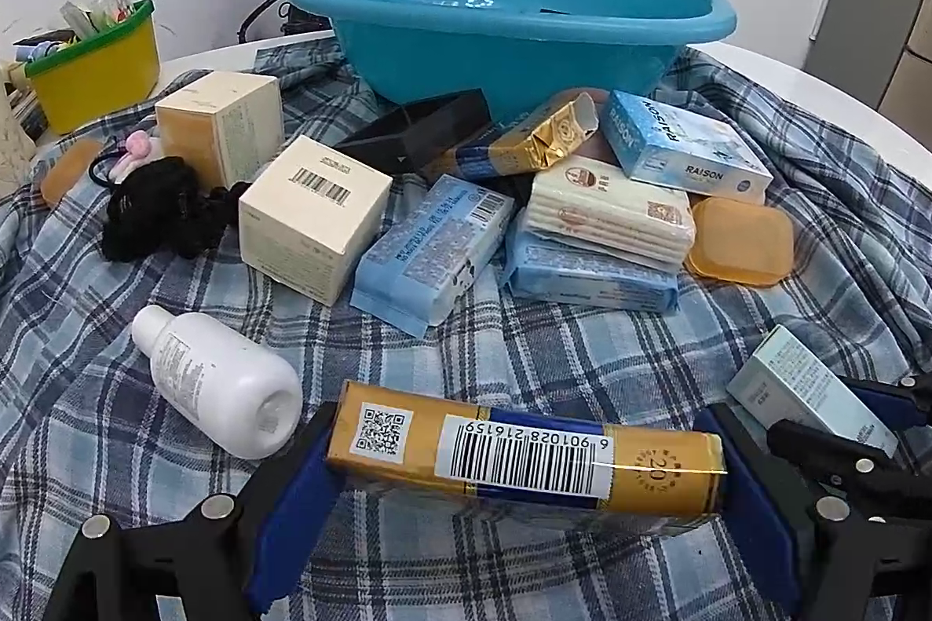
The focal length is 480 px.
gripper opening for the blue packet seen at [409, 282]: 1.7 inches
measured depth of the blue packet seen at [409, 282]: 7.5 inches
